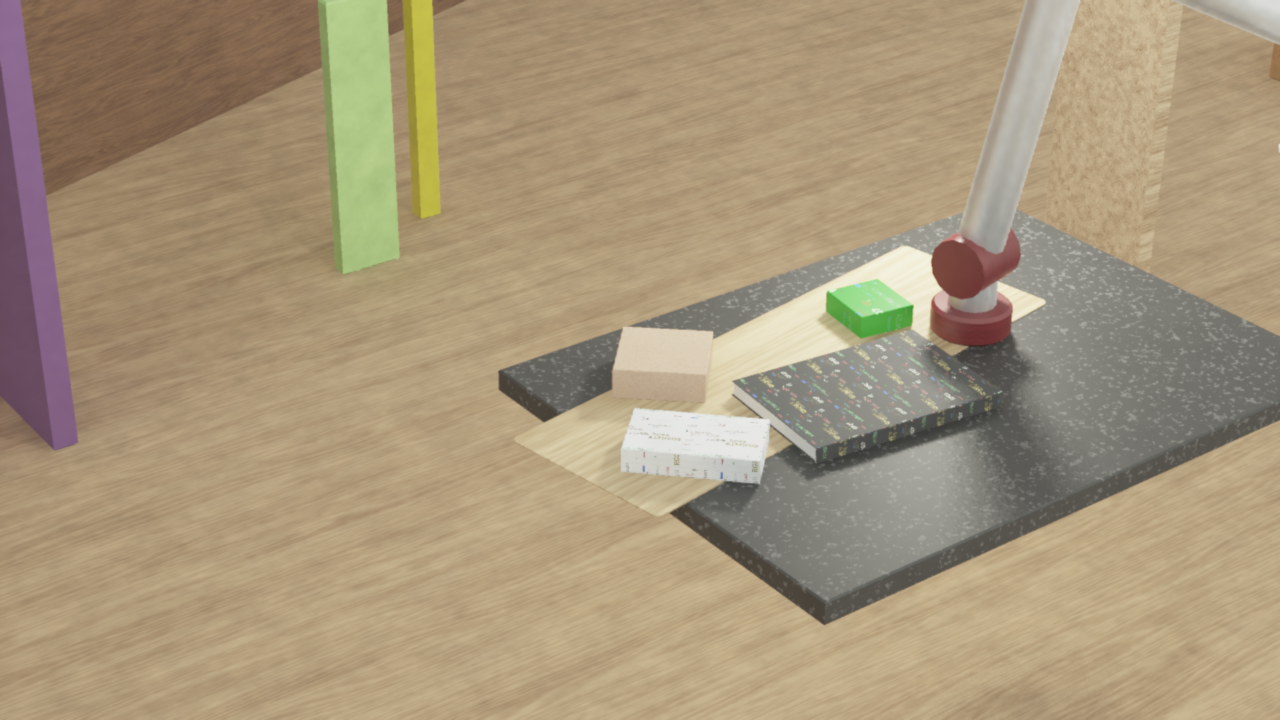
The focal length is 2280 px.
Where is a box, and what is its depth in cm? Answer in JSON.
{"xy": [663, 364], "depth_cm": 245.6}
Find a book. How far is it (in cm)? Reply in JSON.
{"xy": [866, 395], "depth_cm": 243.6}
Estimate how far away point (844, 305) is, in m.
2.600
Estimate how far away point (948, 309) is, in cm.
257.4
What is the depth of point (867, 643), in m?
3.390
